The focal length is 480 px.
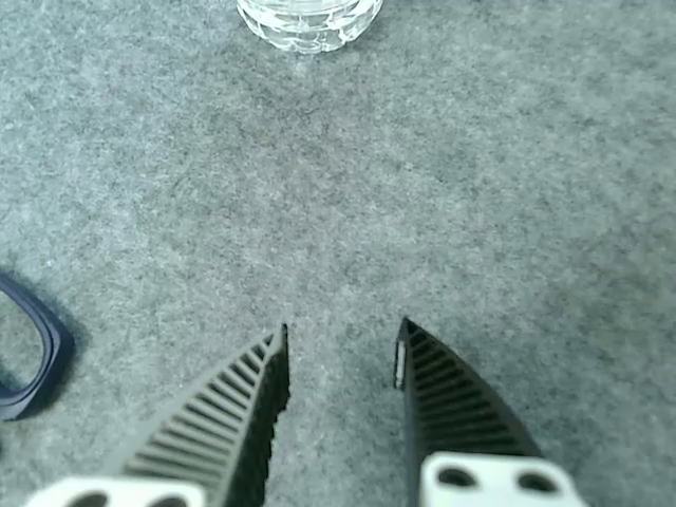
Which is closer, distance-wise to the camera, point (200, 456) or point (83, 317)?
point (200, 456)

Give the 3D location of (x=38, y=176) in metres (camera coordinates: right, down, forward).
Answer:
(-0.110, -0.029, 0.177)

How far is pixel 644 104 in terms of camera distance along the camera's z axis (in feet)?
0.558

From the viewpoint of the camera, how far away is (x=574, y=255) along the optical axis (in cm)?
15.9

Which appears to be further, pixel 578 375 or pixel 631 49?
pixel 631 49

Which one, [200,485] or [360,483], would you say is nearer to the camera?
[200,485]

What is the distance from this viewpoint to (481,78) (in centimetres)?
17.6

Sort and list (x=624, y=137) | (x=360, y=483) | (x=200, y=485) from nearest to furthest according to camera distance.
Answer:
(x=200, y=485), (x=360, y=483), (x=624, y=137)

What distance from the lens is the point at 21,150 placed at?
180mm

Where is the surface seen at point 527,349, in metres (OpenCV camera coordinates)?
(0.061, 0.030, 0.152)

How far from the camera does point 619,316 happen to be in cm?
15.3

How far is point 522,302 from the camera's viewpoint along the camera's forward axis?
6.14 inches

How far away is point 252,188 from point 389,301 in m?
0.063

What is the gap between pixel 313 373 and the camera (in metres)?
0.155

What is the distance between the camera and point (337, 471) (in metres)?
0.147

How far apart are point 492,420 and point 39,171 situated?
17.7cm

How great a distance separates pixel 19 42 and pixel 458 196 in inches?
7.26

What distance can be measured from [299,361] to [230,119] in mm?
92

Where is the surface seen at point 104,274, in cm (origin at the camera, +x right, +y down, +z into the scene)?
(-8.0, 0.7, 16.7)

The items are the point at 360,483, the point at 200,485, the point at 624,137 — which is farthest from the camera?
the point at 624,137

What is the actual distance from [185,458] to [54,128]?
0.154 meters

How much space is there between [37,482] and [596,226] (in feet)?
0.657

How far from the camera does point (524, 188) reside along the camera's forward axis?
0.165m
